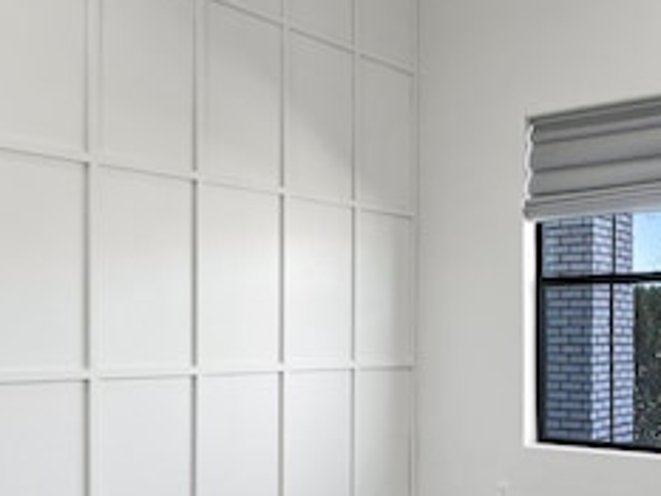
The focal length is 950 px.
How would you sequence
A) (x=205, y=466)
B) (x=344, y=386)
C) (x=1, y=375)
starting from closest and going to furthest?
(x=1, y=375) → (x=205, y=466) → (x=344, y=386)

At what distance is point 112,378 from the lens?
3.62m

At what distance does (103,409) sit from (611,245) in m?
2.62

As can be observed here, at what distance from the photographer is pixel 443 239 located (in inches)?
203

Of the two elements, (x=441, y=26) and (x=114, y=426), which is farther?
(x=441, y=26)

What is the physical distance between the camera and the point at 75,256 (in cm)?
354

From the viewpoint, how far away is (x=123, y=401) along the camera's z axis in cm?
367

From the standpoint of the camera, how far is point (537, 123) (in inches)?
193

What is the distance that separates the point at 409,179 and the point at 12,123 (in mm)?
2407

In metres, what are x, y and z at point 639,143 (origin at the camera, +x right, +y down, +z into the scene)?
(1.45, -0.48, 4.49)

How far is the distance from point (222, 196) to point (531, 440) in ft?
6.56

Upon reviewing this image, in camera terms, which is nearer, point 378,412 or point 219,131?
point 219,131

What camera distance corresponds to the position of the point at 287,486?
4.34 meters

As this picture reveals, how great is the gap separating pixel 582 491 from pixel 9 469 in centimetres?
266

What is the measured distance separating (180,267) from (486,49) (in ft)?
7.05

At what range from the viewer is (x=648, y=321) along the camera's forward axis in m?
4.61

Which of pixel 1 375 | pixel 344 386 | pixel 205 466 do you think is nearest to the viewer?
pixel 1 375

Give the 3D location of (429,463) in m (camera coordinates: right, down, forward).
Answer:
(0.54, 1.18, 5.08)

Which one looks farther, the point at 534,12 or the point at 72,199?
the point at 534,12

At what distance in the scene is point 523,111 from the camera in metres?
4.90

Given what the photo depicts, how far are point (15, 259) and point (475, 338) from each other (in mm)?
2499

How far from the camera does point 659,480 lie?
167 inches

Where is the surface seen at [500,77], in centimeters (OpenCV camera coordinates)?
(89, -86, 501)
